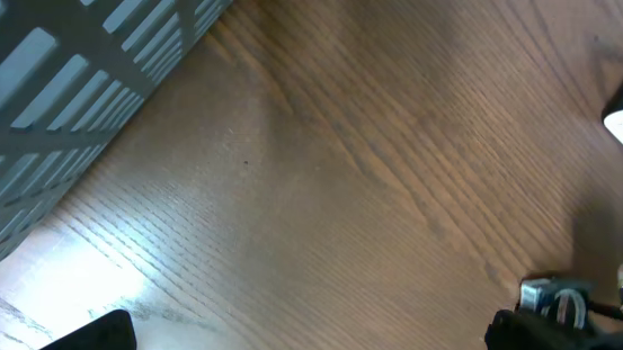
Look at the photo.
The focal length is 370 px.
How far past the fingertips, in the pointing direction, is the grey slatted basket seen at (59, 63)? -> roughly 4.8 cm
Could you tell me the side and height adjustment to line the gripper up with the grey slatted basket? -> 7.5 cm to the left and 6.2 cm up
